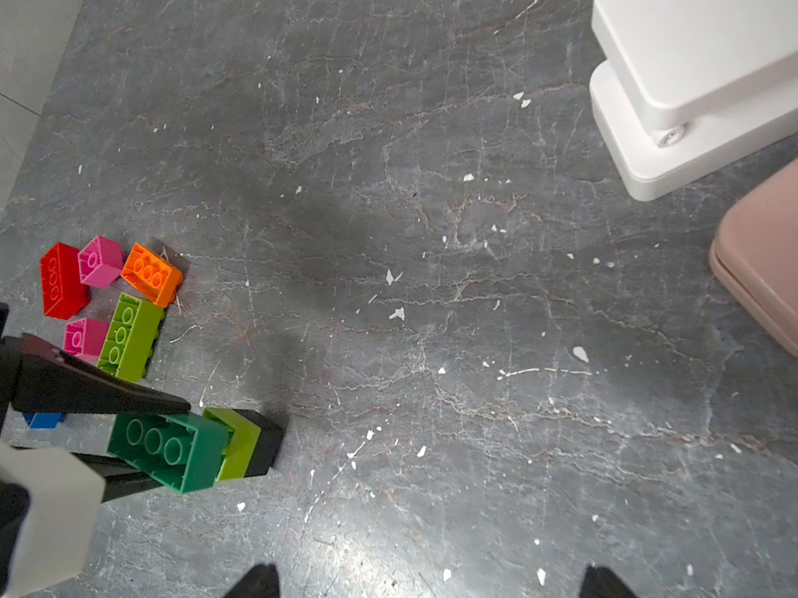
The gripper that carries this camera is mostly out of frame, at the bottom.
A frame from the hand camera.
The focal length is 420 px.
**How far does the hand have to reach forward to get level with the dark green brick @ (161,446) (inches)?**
4.4 in

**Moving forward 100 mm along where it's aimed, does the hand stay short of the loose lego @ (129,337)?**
yes

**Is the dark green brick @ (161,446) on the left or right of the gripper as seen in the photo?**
left

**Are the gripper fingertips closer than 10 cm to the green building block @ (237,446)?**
no

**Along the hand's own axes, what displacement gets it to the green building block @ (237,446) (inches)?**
4.8 in left, 3.0 in down and 5.5 in forward

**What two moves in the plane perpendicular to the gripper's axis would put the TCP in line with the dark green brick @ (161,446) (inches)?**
5.8 in left and 2.2 in down

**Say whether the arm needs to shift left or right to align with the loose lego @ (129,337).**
left

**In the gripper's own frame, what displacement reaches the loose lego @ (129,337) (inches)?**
9.9 in left, 2.3 in down and 9.5 in forward

